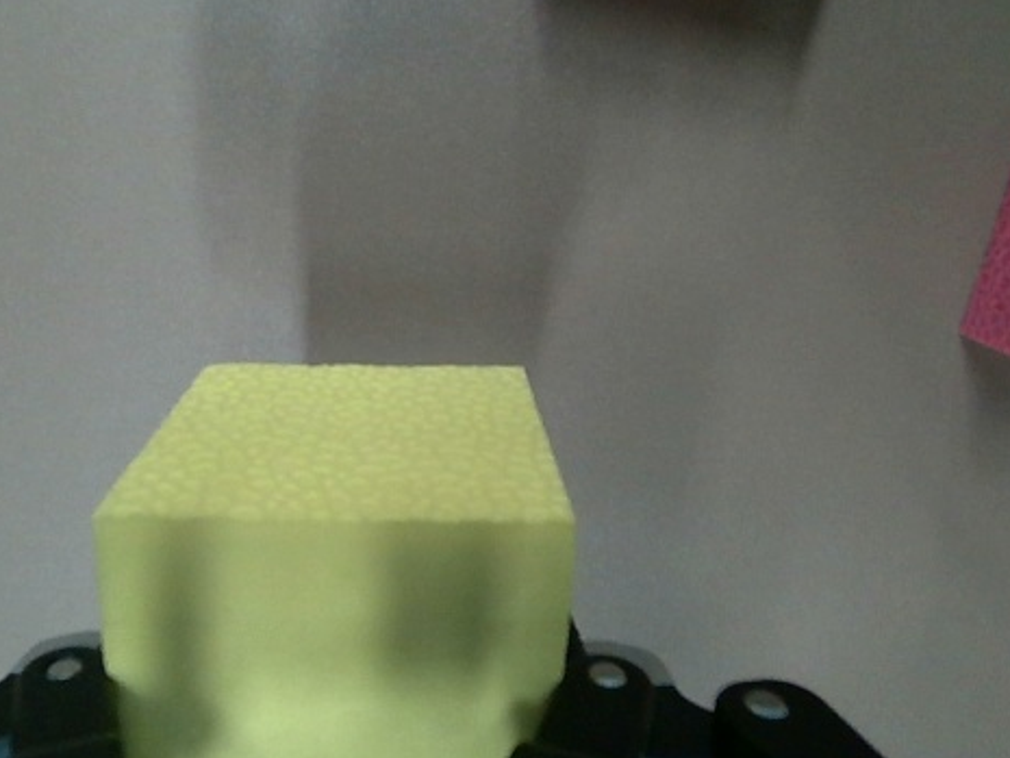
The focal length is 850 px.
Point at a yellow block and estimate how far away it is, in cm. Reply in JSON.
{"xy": [333, 546], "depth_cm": 10.4}
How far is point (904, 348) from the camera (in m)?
0.227
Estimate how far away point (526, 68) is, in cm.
20.8
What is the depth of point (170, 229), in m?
0.217
